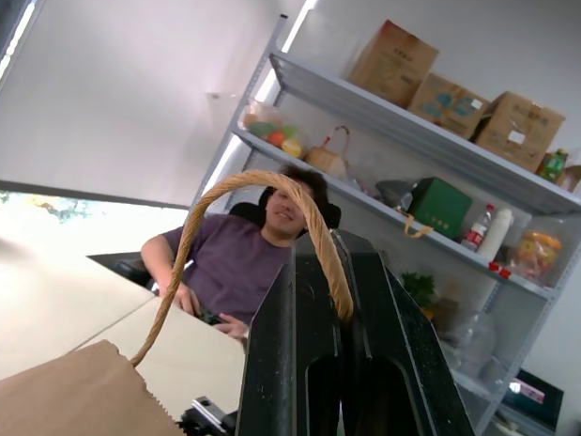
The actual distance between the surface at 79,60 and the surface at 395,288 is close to 111.5 cm.
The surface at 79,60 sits 93.7 cm from the camera.
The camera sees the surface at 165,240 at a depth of 100.1 cm.
